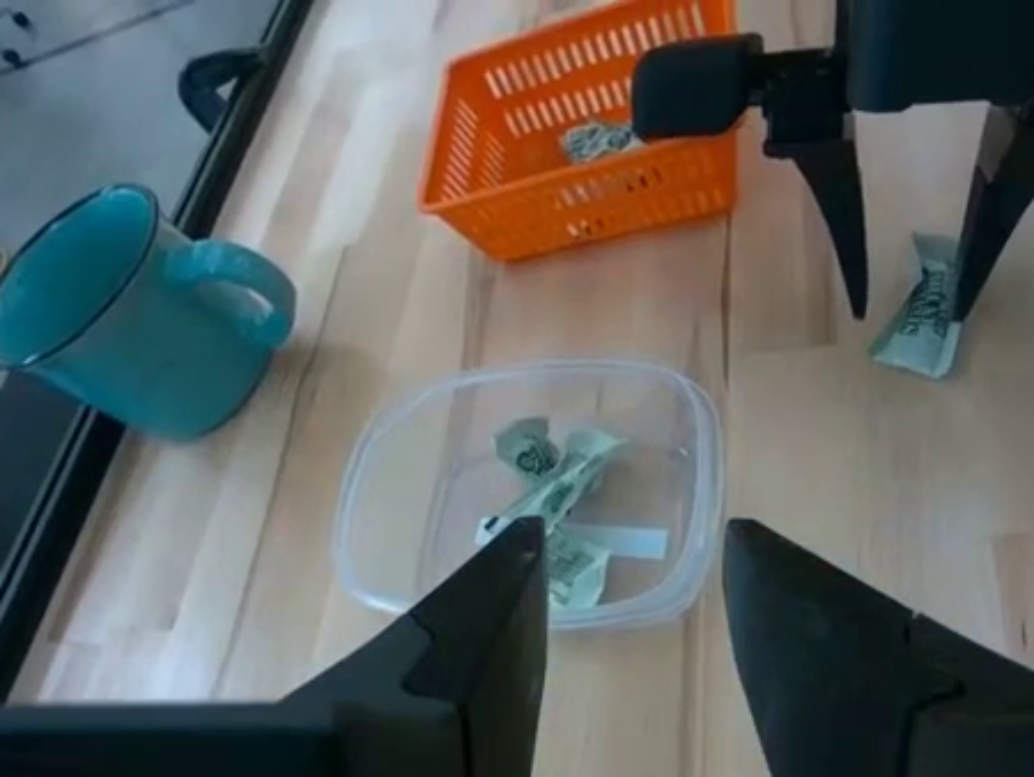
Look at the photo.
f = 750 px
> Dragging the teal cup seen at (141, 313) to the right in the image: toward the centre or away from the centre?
toward the centre
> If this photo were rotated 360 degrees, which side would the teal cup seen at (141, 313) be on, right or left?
left
